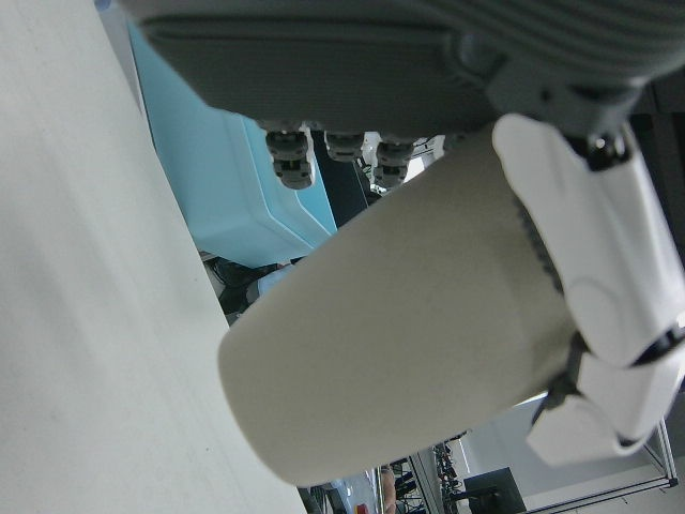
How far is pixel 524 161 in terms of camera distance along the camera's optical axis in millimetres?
78

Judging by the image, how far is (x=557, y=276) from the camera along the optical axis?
0.090 m

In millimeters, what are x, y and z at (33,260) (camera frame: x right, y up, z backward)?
(-180, -3, -286)

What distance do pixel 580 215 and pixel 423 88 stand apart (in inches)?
1.31

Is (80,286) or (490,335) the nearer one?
(490,335)

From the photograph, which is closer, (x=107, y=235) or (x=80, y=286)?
(x=80, y=286)

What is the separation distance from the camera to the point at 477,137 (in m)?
0.109

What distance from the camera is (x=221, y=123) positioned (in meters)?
0.502

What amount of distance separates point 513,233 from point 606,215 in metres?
0.031

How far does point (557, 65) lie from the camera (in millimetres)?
62

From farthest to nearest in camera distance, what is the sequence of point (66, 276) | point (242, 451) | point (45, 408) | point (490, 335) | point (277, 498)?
point (277, 498) → point (242, 451) → point (66, 276) → point (45, 408) → point (490, 335)

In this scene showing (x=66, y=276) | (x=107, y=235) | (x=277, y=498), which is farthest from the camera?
(x=277, y=498)

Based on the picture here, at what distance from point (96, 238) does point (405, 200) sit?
30.1 centimetres

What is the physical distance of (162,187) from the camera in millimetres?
473

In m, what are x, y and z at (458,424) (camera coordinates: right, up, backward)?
(0.027, -0.040, -0.115)

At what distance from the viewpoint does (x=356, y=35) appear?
2.97 inches

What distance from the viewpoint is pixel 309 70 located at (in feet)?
0.267

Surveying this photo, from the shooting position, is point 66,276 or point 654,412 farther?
point 66,276

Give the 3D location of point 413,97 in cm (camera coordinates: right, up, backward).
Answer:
(1.2, 2.8, -8.7)

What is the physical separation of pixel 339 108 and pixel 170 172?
0.458m

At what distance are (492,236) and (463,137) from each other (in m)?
0.024

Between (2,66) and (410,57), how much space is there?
0.337m

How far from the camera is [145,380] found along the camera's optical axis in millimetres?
351
